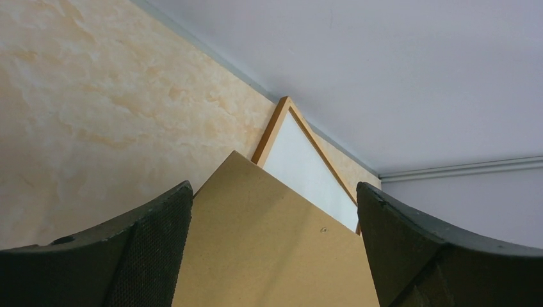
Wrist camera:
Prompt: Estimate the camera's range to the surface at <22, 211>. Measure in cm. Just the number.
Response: 23.7

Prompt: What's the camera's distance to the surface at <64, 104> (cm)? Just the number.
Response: 27.3

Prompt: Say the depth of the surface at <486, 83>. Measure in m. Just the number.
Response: 0.508

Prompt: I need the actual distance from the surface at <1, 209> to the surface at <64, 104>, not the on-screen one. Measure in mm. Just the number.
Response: 107

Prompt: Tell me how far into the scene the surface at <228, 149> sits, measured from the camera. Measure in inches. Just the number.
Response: 17.4

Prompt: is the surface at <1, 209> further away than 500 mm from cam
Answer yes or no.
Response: No.

